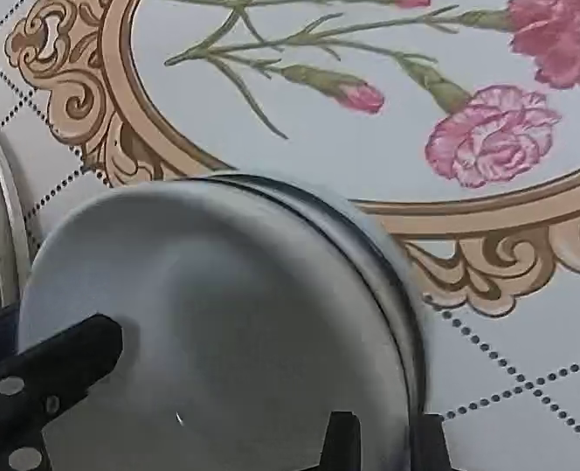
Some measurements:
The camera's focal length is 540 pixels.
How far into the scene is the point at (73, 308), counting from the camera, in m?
0.146 m.
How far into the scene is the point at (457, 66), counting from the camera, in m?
0.180 m.
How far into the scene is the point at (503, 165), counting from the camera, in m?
0.178 m.
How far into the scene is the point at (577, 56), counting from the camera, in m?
0.163 m.
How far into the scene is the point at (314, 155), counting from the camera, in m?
0.203 m.
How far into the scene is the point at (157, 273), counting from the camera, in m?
0.144 m.
